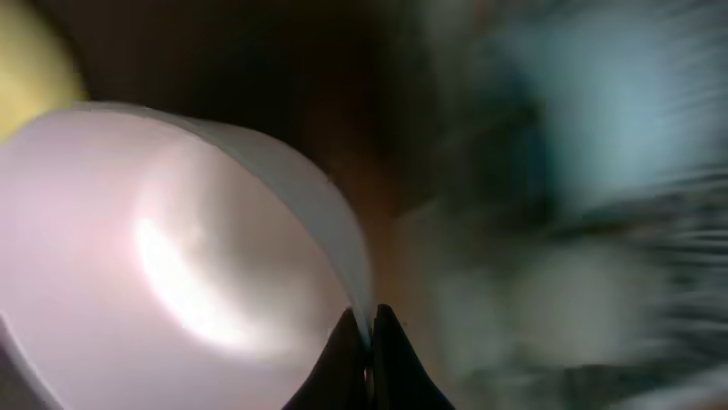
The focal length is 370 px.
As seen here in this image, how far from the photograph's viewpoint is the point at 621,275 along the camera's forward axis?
283 mm

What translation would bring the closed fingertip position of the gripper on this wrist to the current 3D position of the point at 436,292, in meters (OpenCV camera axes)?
(0.055, 0.030, 0.174)

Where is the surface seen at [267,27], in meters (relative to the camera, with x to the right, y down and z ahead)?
(-0.066, -0.124, 0.260)

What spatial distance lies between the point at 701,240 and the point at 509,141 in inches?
6.80

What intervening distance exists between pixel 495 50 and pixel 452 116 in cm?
6.4

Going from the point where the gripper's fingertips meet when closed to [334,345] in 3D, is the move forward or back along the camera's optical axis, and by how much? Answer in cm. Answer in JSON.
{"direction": "back", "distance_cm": 2.2}

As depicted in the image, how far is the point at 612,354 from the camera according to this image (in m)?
0.28

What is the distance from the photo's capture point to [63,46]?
0.751 ft

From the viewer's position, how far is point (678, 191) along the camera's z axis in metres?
0.29

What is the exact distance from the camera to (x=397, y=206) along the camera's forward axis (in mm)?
269

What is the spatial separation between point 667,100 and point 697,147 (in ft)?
0.15

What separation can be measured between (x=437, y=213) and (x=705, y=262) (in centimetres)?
22.0

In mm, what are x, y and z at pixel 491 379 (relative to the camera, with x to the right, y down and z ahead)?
(98, 131, 273)

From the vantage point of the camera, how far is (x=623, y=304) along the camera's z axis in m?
0.28

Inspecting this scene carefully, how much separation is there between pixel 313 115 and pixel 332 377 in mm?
224

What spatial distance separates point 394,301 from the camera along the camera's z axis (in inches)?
10.40

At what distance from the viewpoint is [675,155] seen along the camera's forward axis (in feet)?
0.94

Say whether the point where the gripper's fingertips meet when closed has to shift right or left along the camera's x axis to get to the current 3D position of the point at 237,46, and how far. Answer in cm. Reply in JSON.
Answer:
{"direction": "left", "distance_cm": 8.5}

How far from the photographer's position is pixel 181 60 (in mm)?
245

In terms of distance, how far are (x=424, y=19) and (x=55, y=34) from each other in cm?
24.9

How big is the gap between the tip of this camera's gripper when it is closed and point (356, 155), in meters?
0.19

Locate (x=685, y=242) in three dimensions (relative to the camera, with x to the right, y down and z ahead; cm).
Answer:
(25.5, 3.0, 28.7)
